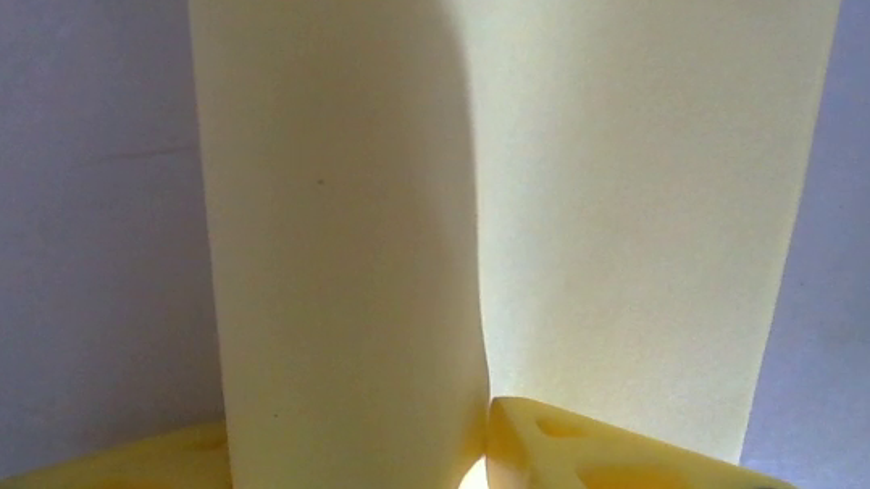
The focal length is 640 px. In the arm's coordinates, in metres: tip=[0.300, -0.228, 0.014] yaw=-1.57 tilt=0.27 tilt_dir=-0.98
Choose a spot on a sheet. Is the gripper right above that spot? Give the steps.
Sheet: pixel (346, 212)
Spot straight below the gripper: (373, 430)
Offset right in the picture ≈ -0.007 m
Offset up in the picture ≈ 0.041 m
Picture right, in the arm's axes = (cos(yaw), sin(yaw)) = (cos(-1.57), sin(-1.57)) = (0.001, -1.000)
Picture up, in the arm's axes = (-sin(yaw), cos(yaw)) = (1.000, 0.001)
Move = offset right × picture right + offset up × picture up = -0.007 × (0.001, -1.000) + 0.041 × (1.000, 0.001) = (0.041, 0.007) m
New position = tip + move = (0.300, -0.228) + (0.041, 0.007) = (0.341, -0.221) m
Distance to move = √(0.041² + 0.007²) = 0.042 m
Lined up (within 0.02 m)? 0.042 ≥ 0.02, so no
